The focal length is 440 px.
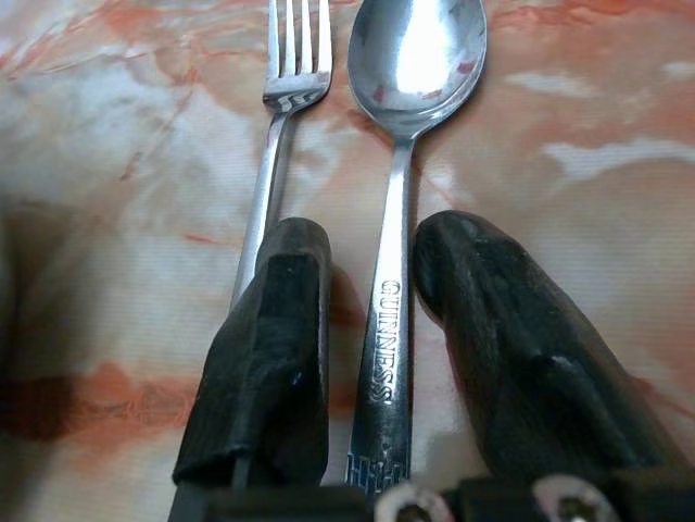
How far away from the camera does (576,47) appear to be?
0.128 meters

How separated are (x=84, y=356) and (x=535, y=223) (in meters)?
0.123

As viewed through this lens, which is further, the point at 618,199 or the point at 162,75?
the point at 162,75

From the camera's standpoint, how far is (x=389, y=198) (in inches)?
4.42

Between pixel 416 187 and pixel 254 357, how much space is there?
0.072m

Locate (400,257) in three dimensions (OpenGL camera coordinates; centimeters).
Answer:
(1.3, 0.0, -10.3)

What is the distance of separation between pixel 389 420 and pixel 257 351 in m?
0.040

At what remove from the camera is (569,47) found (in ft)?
0.421

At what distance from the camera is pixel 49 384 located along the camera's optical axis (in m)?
0.115

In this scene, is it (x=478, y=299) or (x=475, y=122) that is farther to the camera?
(x=475, y=122)

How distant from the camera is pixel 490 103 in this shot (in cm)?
12.6

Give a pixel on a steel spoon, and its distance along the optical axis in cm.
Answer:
(418, 53), 12.2 cm

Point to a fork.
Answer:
(295, 89)

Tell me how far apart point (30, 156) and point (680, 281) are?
0.216 metres

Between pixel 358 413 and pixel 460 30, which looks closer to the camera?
pixel 358 413

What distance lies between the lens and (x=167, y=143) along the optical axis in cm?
15.7

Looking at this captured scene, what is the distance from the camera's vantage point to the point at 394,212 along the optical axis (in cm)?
11.0

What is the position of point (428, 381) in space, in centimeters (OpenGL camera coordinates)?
(1.7, -2.6, -9.0)

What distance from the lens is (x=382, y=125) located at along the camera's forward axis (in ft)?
0.404
